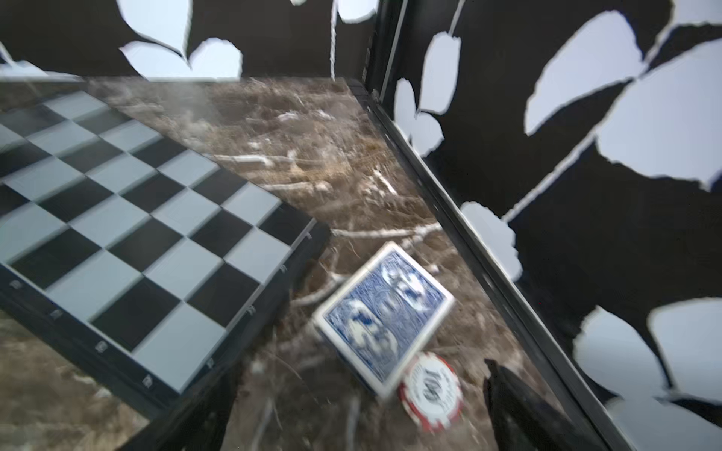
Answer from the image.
Q1. After a 5 cm push forward along its pointing axis, is the end effector still shy of the black-and-grey checkered board at x=141, y=235? (Y/N)
A1. Y

Q2. Estimate how far the black-and-grey checkered board at x=141, y=235 sits to the left or right of the gripper tips.
A2. 14.7 cm left

